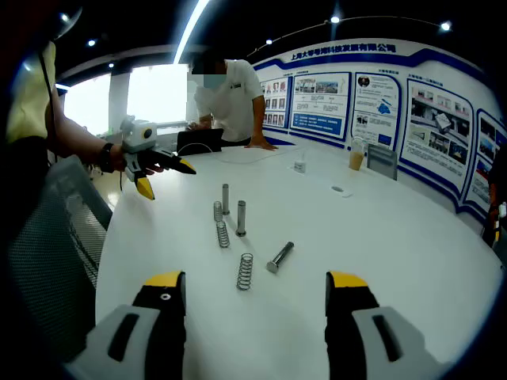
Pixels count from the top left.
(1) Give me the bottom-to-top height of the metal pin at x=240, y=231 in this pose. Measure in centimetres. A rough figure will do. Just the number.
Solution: 6
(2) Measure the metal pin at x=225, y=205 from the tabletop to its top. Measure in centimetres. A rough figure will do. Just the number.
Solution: 6
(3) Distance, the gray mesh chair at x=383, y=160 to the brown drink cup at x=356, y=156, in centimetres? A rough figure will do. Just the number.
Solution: 111
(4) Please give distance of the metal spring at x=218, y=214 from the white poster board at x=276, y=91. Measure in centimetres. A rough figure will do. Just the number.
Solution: 344
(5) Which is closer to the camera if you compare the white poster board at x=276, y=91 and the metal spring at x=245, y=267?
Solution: metal spring
